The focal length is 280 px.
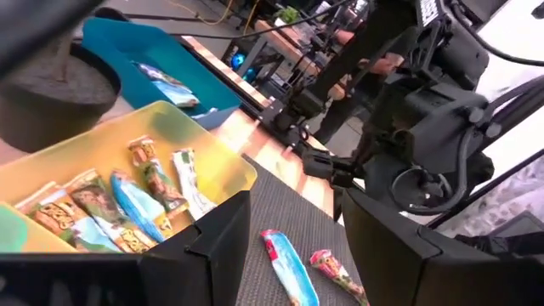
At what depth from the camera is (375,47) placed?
0.53m

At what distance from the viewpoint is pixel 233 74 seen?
842mm

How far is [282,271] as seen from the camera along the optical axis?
398 millimetres

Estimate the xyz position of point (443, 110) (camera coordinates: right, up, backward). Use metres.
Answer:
(0.149, 0.040, -0.240)

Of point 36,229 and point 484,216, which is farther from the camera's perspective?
point 484,216

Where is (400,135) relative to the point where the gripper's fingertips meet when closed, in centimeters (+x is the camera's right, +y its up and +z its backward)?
(12.6, 4.1, -18.4)

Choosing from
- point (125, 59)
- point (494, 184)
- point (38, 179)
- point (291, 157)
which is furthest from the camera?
point (494, 184)

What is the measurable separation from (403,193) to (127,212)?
1.015 ft

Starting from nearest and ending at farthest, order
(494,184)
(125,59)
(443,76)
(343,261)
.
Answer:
1. (443,76)
2. (125,59)
3. (343,261)
4. (494,184)

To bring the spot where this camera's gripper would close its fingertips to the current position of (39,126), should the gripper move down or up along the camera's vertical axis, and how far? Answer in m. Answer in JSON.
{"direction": "up", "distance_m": 0.050}

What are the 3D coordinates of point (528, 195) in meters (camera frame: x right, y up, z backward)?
(1.999, -0.306, -2.140)

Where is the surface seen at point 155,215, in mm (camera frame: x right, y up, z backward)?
(-136, -68, -316)

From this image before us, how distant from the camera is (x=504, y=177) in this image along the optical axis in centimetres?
245.0

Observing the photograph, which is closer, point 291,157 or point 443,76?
point 443,76

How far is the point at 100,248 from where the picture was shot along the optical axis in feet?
0.87

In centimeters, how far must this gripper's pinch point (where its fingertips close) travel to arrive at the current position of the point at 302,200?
48.6

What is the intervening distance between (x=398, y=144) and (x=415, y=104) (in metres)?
0.06

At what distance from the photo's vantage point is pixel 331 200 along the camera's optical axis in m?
0.67

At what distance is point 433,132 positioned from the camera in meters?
0.24

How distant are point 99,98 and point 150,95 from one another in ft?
0.43

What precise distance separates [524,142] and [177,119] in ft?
10.47

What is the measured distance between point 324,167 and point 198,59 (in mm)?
564

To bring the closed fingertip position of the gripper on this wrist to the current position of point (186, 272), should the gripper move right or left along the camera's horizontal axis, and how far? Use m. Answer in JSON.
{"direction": "left", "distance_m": 0.025}

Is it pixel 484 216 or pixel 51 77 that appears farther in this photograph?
pixel 484 216

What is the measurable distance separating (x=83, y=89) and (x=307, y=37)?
7.003ft

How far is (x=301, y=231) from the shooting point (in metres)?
0.51

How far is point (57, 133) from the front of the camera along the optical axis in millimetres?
293
